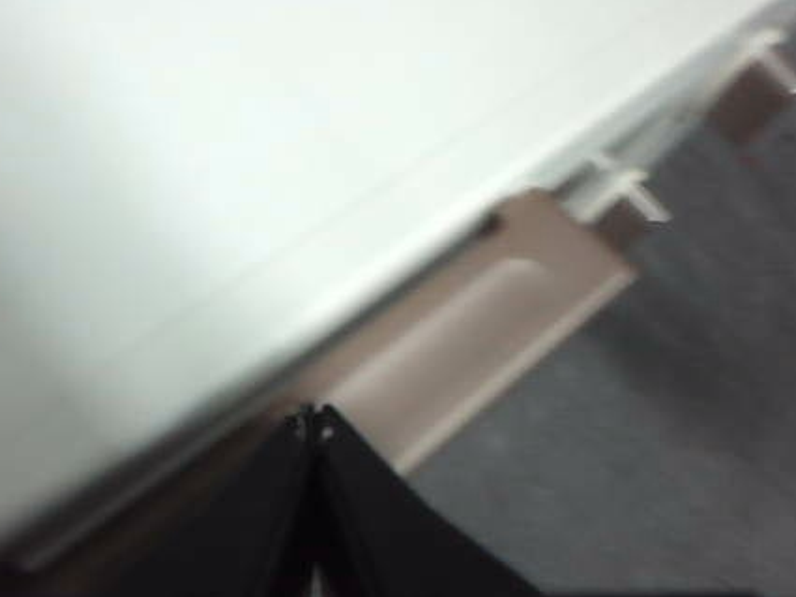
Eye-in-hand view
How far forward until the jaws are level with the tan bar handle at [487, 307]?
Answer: 4.1 centimeters
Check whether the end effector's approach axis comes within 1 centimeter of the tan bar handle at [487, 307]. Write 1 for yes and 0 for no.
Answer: 0
